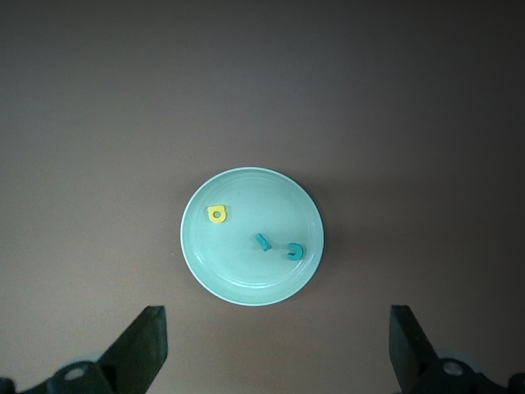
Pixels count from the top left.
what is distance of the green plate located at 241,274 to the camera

546 mm

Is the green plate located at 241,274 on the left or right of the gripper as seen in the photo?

left

